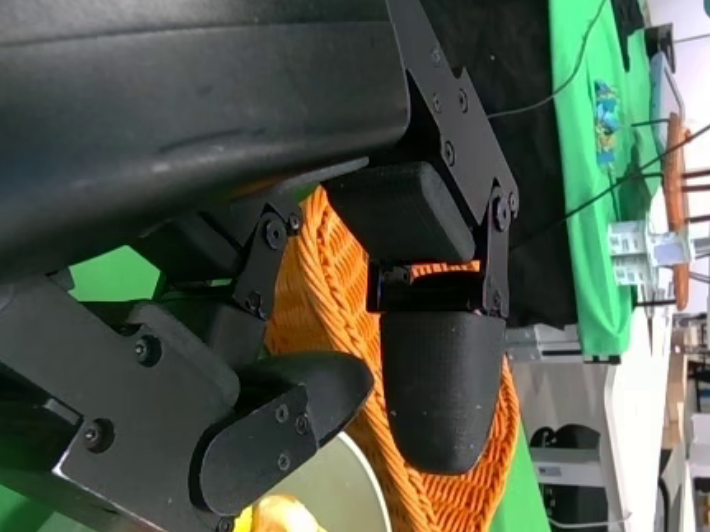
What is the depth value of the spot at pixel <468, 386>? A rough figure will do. Approx. 0.12m.
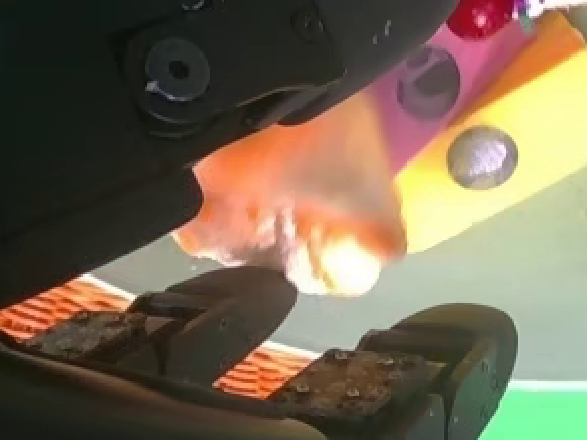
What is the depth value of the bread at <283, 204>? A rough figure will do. Approx. 0.13m.
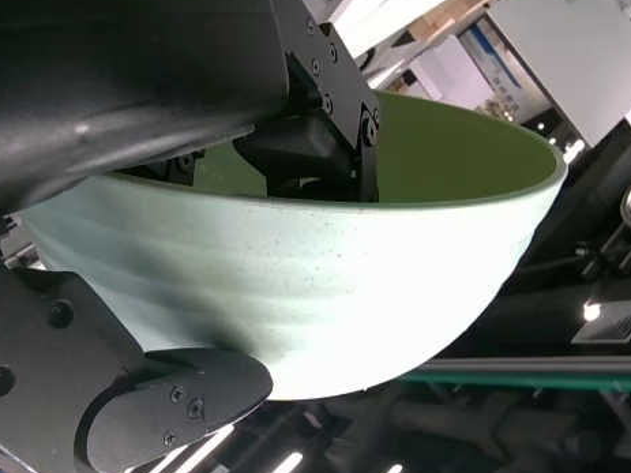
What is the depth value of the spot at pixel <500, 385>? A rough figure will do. Approx. 4.64m.
